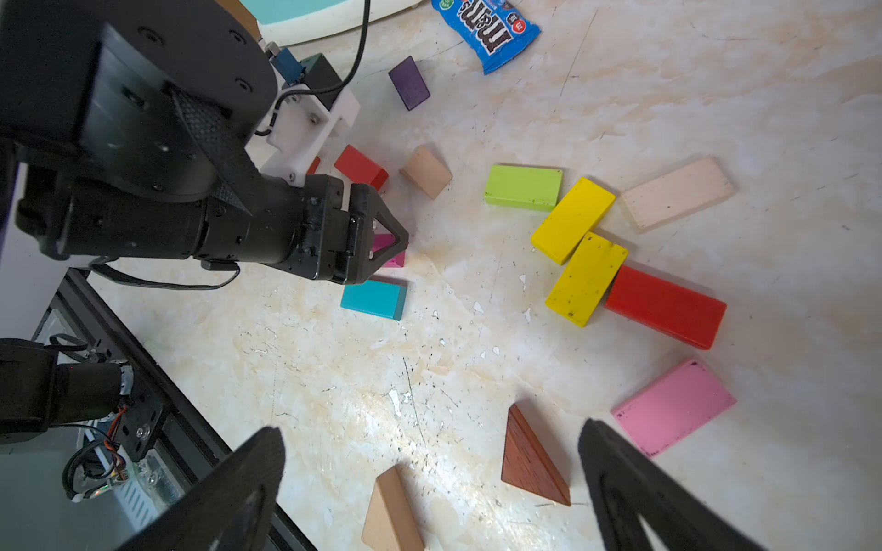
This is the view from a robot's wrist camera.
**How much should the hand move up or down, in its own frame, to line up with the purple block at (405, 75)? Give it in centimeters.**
up by 10.9

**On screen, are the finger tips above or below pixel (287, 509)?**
Above.

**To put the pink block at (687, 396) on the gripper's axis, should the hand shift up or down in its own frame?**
down

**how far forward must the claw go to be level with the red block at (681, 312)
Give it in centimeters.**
10.5

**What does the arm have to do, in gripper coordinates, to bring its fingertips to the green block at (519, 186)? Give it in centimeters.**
right by 7.3, up by 2.6 and forward by 20.0

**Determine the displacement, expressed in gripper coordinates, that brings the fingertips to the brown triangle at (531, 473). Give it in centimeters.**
right by 6.3, down by 11.0 and forward by 5.8

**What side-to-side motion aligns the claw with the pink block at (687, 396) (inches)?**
right by 6.1

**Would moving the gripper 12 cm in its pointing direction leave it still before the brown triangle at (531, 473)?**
No.

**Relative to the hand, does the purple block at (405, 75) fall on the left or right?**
left

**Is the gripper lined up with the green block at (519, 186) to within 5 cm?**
No.

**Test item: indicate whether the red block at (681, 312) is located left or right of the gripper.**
right

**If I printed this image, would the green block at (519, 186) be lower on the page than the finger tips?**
No.

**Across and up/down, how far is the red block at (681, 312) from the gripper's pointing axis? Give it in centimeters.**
right by 16.1 and down by 2.7

